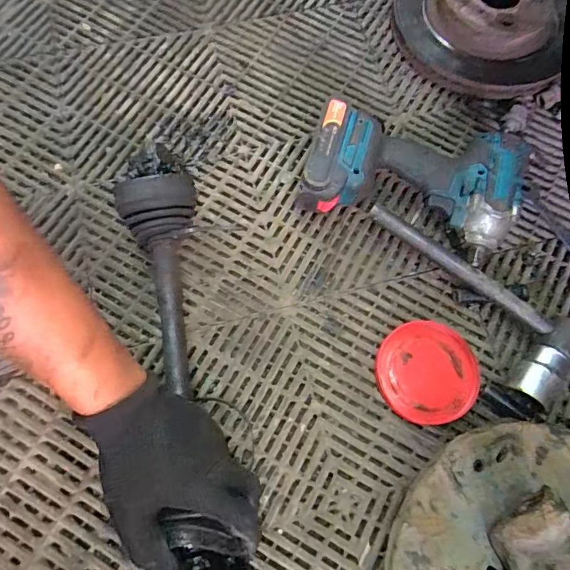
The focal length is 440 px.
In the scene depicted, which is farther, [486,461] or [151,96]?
[151,96]

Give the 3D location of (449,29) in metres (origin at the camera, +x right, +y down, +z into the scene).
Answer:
(0.201, -0.312, 0.538)

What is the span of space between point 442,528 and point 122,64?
60.6 cm

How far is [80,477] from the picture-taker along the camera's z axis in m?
0.417

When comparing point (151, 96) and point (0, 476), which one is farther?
point (151, 96)

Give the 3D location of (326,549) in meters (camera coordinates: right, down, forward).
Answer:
(0.038, 0.244, 0.406)

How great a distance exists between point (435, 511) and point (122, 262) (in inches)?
15.11

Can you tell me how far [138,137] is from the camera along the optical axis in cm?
53.0

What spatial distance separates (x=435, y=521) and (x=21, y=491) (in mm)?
368

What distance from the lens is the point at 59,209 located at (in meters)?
0.503

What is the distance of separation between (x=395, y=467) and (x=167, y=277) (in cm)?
29.1

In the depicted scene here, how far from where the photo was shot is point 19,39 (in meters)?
0.559

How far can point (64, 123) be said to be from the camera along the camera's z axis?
1.743 ft

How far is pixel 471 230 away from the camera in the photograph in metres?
0.458

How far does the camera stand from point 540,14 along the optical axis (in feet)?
1.729

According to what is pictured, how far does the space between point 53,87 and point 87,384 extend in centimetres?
42.8

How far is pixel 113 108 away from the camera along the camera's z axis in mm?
543

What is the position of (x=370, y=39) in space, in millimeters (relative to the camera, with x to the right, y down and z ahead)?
(113, -324, 583)

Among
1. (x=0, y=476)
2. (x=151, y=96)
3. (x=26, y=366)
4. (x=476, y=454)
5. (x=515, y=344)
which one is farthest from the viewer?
(x=151, y=96)

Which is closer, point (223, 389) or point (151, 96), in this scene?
point (223, 389)

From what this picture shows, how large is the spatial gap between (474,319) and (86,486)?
1.393 feet

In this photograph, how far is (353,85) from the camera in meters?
0.557

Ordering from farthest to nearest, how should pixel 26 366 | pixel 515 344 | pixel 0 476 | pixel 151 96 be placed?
1. pixel 151 96
2. pixel 515 344
3. pixel 0 476
4. pixel 26 366
